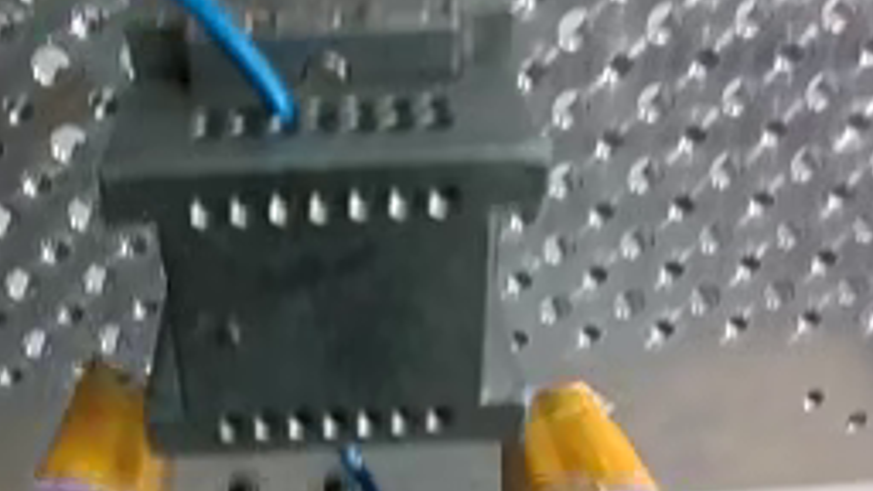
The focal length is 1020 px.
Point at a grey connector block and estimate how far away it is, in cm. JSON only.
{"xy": [322, 219], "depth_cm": 9.6}
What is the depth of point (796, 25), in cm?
23.7
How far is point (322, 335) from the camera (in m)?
0.105
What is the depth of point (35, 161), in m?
0.248
